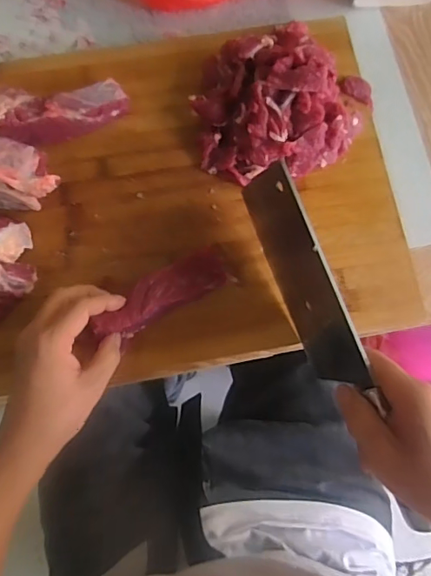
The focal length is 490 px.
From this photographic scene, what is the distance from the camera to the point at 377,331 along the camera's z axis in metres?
0.481

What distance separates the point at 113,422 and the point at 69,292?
0.206 metres

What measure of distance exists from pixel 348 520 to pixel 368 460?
0.211 metres

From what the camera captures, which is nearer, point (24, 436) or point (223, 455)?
point (24, 436)

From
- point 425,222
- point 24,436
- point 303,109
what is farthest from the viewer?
point 425,222

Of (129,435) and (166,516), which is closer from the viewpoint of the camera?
(166,516)

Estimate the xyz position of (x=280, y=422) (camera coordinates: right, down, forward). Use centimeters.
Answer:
(7.2, 15.0, 57.5)

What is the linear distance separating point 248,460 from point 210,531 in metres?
0.088

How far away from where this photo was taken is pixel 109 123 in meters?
0.482

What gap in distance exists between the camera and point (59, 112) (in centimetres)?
45.6

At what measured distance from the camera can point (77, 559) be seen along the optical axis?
1.694ft

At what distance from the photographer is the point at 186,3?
20.27 inches

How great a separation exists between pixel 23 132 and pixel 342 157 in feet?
1.057

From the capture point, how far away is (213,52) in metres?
0.490

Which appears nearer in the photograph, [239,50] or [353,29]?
[239,50]

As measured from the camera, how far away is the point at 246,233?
1.576ft

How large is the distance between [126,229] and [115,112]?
4.71 inches

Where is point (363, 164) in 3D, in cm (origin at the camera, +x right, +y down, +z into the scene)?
(15.1, -12.8, 49.8)

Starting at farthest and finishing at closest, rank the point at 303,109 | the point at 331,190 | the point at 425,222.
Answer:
the point at 425,222 > the point at 331,190 > the point at 303,109

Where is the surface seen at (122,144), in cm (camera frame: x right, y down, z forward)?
(-9.6, -14.8, 48.5)

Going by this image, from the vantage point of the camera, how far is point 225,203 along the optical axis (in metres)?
0.484

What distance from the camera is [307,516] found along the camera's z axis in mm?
523

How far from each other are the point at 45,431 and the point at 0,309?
0.133 m
